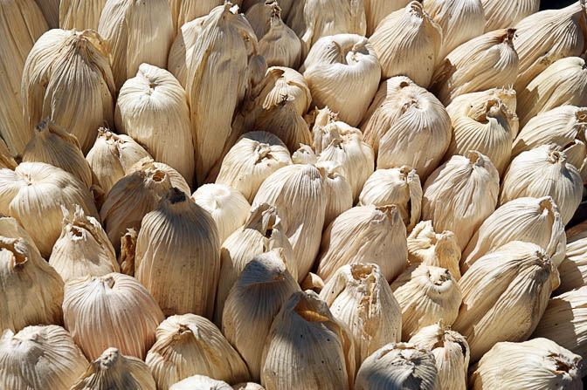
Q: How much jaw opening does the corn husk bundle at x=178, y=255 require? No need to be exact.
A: 7 centimeters.
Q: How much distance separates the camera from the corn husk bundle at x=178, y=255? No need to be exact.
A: 85 centimeters.
